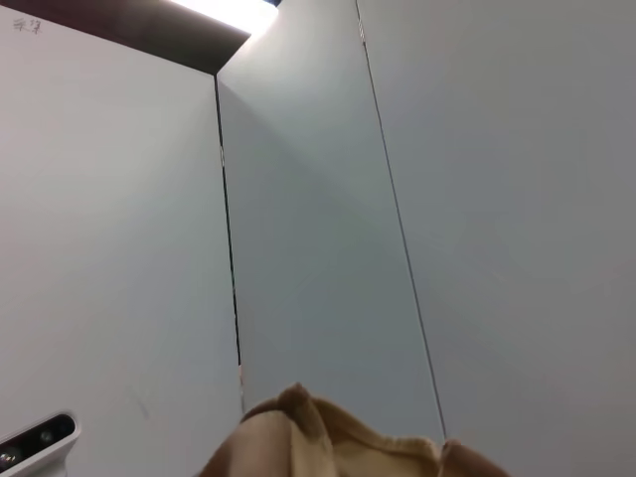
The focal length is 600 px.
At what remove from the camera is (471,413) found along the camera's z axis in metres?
0.640

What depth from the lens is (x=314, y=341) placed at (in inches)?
33.43

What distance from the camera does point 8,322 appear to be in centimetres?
81.2

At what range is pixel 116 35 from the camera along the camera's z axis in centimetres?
308.3

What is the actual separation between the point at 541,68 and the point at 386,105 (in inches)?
8.94

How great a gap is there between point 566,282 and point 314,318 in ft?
1.249

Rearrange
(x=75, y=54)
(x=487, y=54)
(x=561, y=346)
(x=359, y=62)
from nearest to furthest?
(x=561, y=346)
(x=487, y=54)
(x=359, y=62)
(x=75, y=54)

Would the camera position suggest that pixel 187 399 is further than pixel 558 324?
Yes

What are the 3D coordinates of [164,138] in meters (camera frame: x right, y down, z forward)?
(-0.282, -0.178, 1.063)

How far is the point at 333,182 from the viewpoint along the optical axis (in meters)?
0.866

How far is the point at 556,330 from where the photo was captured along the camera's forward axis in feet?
1.886

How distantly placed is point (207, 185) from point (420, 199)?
0.479m

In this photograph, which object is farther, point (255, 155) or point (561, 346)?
point (255, 155)

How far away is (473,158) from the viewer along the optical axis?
67.4 cm

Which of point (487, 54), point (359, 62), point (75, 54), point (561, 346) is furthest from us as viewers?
point (75, 54)

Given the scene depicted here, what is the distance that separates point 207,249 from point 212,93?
0.330 meters

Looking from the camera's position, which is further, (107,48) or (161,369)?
(107,48)

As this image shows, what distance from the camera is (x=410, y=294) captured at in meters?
0.726

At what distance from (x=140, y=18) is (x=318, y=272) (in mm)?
2578

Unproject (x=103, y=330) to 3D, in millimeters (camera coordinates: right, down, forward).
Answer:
(-321, 132, 880)

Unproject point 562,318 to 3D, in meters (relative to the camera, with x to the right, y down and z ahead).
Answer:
(0.224, 0.074, 0.570)

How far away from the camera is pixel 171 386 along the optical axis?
0.906 m

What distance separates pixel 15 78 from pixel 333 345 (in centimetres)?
64.5
